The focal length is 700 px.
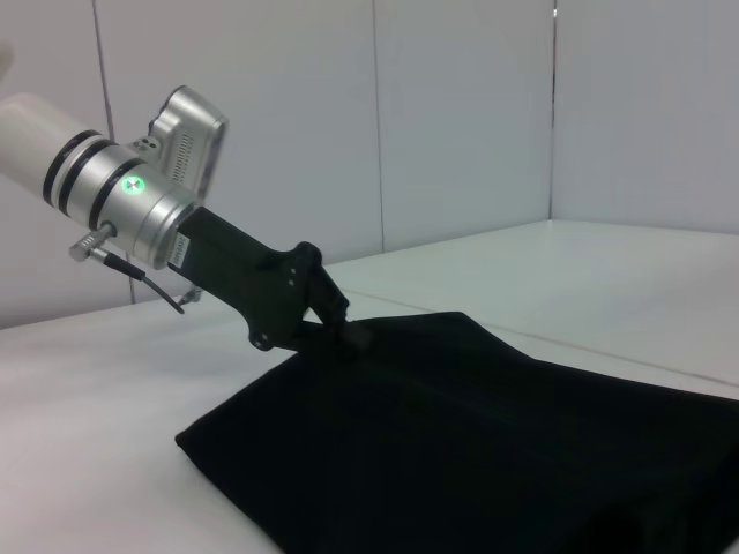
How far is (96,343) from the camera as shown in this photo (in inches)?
26.33

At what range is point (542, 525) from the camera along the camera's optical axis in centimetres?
32.6

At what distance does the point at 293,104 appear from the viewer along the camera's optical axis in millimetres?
939

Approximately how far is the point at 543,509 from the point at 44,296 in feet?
2.079

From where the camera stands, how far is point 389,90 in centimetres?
103.6

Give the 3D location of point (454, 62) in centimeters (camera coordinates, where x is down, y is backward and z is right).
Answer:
(-34.0, -110.6, 12.3)

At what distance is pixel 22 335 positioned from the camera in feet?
2.322

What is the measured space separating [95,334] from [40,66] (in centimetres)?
28.9

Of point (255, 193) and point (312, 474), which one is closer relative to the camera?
point (312, 474)

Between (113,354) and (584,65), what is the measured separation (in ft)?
3.022

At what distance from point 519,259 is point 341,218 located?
26.1 centimetres

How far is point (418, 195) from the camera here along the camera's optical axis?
1105mm

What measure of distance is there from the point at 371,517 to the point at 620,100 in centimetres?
100.0

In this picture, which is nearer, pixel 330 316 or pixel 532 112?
pixel 330 316

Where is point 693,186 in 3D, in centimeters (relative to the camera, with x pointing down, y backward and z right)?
(-14.3, -109.3, 49.1)

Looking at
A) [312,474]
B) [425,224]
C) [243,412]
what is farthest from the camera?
[425,224]

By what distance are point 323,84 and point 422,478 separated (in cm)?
70.4

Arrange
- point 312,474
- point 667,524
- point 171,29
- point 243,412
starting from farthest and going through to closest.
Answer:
point 171,29
point 243,412
point 312,474
point 667,524

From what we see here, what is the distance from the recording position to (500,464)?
0.382 meters

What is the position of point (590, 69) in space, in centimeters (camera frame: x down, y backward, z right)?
(-35.3, -118.9, 36.1)

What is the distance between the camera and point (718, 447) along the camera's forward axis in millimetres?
390

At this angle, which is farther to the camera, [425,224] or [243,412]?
[425,224]

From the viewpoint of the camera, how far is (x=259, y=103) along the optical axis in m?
0.906
